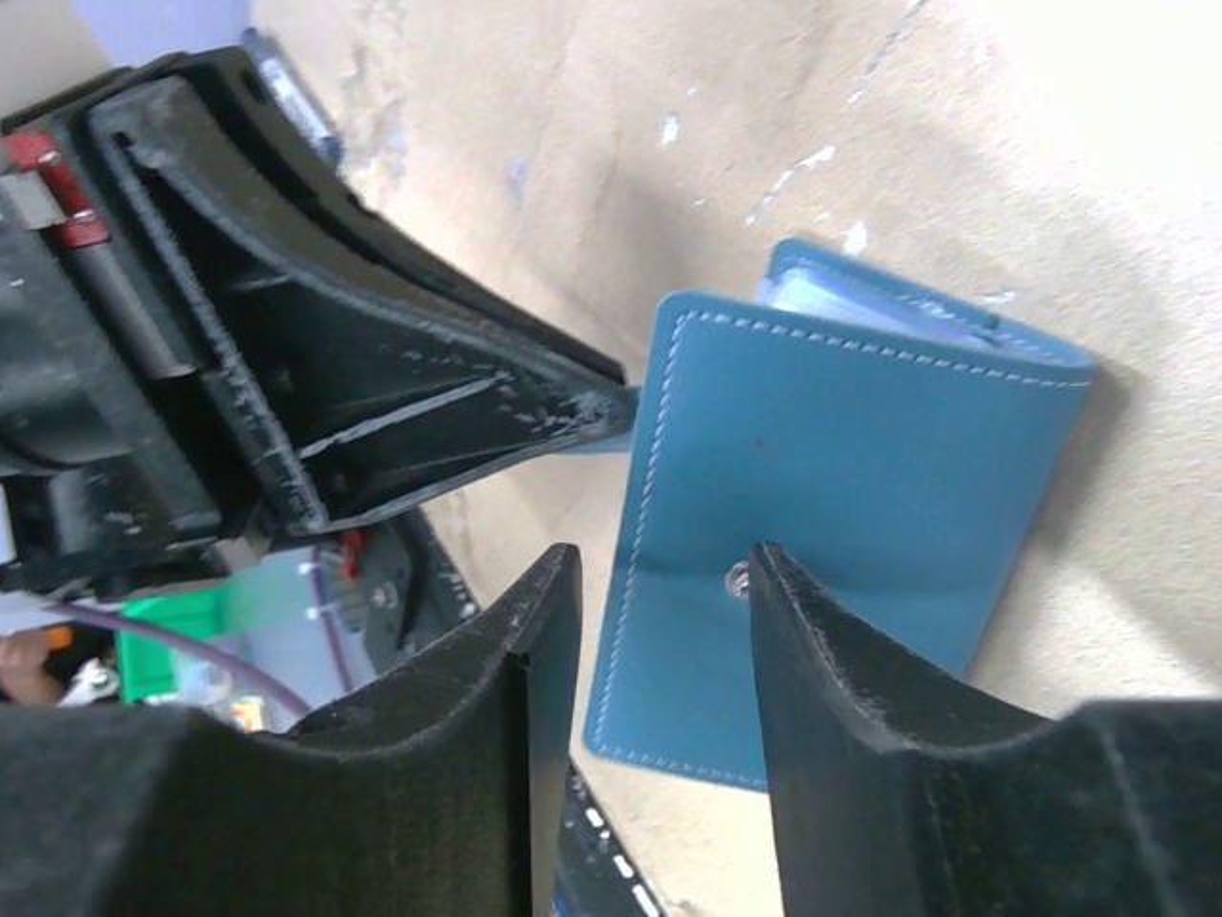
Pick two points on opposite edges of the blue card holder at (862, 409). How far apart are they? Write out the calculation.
Physical span ≈ 7.2 cm
Opposite edges: (631, 471), (992, 607)
Span in the image = √((992 − 631)² + (607 − 471)²) = 386 px
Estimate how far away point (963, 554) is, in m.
0.148
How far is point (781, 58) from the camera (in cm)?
19.1
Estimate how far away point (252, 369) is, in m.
0.173
